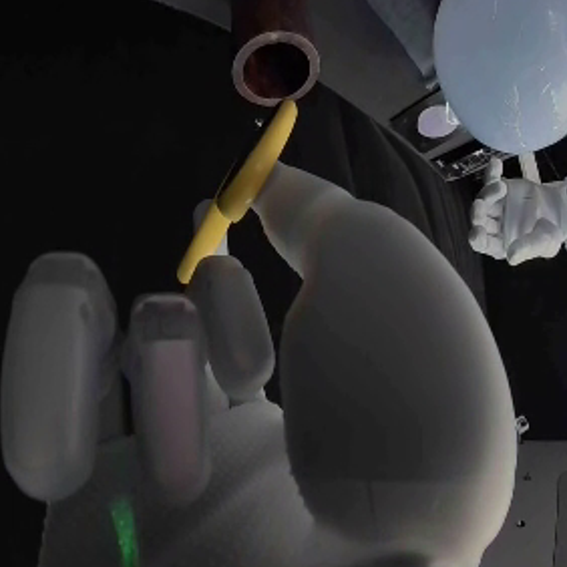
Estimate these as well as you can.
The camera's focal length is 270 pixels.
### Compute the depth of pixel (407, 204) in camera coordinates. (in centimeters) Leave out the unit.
121.1

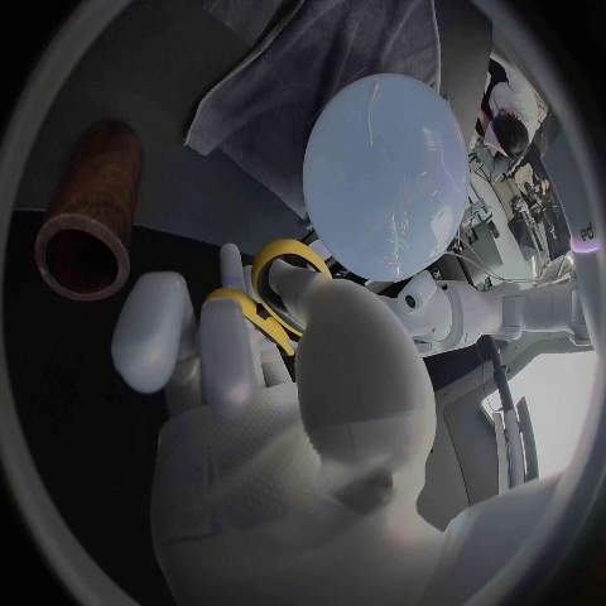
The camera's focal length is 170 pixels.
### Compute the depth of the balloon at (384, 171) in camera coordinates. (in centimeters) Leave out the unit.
9.6

